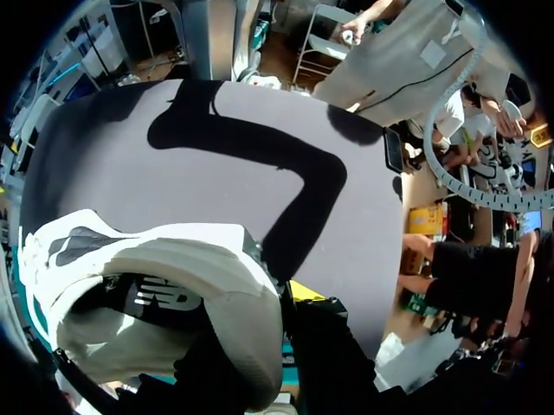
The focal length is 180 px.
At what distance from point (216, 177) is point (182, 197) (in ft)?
0.281

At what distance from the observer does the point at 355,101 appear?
0.692 m

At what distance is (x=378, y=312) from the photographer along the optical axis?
400 mm

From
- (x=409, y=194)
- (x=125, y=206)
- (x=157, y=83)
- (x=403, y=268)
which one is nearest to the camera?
(x=125, y=206)

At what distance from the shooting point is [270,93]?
0.426 metres

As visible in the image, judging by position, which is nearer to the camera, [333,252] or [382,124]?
[333,252]

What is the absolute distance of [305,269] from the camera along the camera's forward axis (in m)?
0.378

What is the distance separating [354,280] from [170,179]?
486mm

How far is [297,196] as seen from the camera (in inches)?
15.65

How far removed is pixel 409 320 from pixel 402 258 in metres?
0.749

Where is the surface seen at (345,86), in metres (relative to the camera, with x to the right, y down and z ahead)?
(0.318, -0.570, 0.641)

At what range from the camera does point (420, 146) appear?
1.052 m

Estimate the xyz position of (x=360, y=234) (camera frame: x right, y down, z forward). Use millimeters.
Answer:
(210, 57, 416)

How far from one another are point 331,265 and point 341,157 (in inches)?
10.62

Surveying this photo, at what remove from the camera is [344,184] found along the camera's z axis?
1.399ft

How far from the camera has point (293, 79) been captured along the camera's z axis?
1.335 m

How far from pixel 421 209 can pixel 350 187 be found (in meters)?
1.433

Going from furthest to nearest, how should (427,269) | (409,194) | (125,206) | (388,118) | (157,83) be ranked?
(409,194) → (427,269) → (388,118) → (157,83) → (125,206)

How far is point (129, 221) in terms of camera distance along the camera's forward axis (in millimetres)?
316

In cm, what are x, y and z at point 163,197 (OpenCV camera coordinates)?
(-24.1, -3.1, 34.0)

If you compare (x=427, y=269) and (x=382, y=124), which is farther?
(x=427, y=269)

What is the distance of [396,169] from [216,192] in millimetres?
510

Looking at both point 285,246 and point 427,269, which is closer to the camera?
point 285,246
